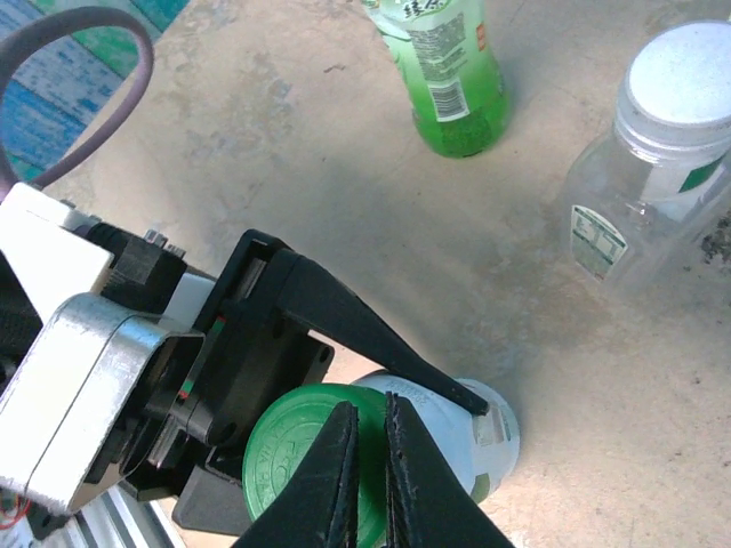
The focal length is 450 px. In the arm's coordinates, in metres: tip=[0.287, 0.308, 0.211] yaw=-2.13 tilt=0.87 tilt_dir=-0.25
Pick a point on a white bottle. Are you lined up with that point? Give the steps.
White bottle: pixel (490, 438)
Spot straight below the gripper: (379, 423)
Error right in the image ≈ 0.015 m
Error up in the image ≈ -0.006 m
Image right, in the arm's axes = (cos(yaw), sin(yaw)) = (cos(-2.13), sin(-2.13)) = (-0.531, -0.848)
Image up, in the arm's axes = (-sin(yaw), cos(yaw)) = (0.848, -0.531)
Move = error right × image right + error up × image up = 0.015 × (-0.531, -0.848) + (-0.006) × (0.848, -0.531) = (-0.013, -0.010) m
Goal = tip + move = (0.287, 0.308) + (-0.013, -0.010) = (0.274, 0.298) m
Length of the move = √((-0.013)² + (-0.010)²) = 0.016 m
Lined up (within 0.02 m)? 0.016 < 0.02, so yes
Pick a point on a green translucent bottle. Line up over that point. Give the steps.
Green translucent bottle: pixel (451, 86)
Spot straight below the gripper: (379, 423)
Error right in the image ≈ 0.007 m
Error up in the image ≈ 0.189 m
Image right, in the arm's axes = (cos(yaw), sin(yaw)) = (cos(-2.13), sin(-2.13)) = (-0.531, -0.848)
Image up, in the arm's axes = (-sin(yaw), cos(yaw)) = (0.848, -0.531)
Move = error right × image right + error up × image up = 0.007 × (-0.531, -0.848) + 0.189 × (0.848, -0.531) = (0.157, -0.106) m
Goal = tip + move = (0.287, 0.308) + (0.157, -0.106) = (0.444, 0.202) m
Length of the move = √(0.157² + (-0.106)²) = 0.189 m
Lined up already (within 0.02 m)? 0.189 ≥ 0.02, so no
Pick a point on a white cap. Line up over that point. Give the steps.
White cap: pixel (685, 74)
Spot straight below the gripper: (379, 423)
Error right in the image ≈ 0.089 m
Error up in the image ≈ 0.101 m
Image right, in the arm's axes = (cos(yaw), sin(yaw)) = (cos(-2.13), sin(-2.13)) = (-0.531, -0.848)
Image up, in the arm's axes = (-sin(yaw), cos(yaw)) = (0.848, -0.531)
Move = error right × image right + error up × image up = 0.089 × (-0.531, -0.848) + 0.101 × (0.848, -0.531) = (0.038, -0.129) m
Goal = tip + move = (0.287, 0.308) + (0.038, -0.129) = (0.325, 0.179) m
Length of the move = √(0.038² + (-0.129)²) = 0.134 m
Lined up already (within 0.02 m)? 0.134 ≥ 0.02, so no
